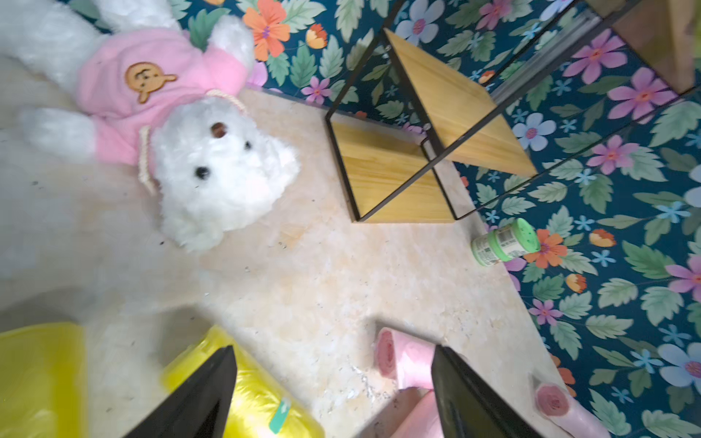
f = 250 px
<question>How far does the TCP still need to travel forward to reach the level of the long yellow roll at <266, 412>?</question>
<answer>roughly 4.6 cm</answer>
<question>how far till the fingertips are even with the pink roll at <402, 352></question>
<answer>roughly 13.0 cm</answer>
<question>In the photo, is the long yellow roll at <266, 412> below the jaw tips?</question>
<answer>yes</answer>
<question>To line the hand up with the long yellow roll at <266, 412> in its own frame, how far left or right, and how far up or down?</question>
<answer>left by 5.7 cm, down by 12.5 cm</answer>
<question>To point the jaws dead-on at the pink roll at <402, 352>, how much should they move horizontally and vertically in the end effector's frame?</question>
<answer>right by 7.5 cm, down by 17.1 cm</answer>
